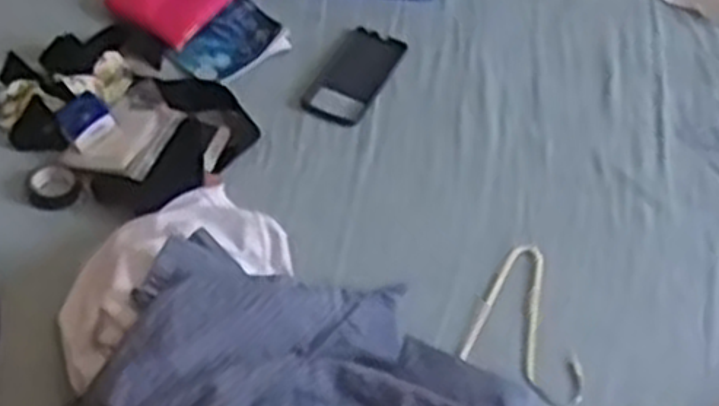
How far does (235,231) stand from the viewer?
115.5cm

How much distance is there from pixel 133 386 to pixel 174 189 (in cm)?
32.2

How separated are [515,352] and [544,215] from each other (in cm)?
19.5

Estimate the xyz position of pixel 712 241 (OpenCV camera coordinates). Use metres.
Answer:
(0.398, 0.044, 1.242)

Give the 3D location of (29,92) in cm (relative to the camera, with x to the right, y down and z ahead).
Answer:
(-39.9, -13.3, 131.6)

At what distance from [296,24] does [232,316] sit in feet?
1.741

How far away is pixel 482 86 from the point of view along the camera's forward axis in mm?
1388

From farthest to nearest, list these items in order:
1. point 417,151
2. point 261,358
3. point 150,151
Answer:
point 417,151 > point 150,151 > point 261,358

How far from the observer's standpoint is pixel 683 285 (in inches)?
47.15

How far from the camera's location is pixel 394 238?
1270 mm

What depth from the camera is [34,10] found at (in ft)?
4.866

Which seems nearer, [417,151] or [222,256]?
[222,256]

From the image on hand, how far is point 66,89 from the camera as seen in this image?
1315 mm

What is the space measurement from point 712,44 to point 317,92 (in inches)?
21.12

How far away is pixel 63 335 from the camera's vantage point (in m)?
1.090

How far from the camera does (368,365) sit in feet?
3.366

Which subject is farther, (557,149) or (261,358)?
(557,149)

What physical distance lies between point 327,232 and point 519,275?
23.0cm

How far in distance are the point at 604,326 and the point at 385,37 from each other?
0.496 meters

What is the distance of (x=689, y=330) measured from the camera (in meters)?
1.164

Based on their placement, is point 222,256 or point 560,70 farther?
point 560,70

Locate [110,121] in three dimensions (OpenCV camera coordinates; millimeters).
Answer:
(-291, -94, 1268)

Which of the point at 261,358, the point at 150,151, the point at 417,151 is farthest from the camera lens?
the point at 417,151
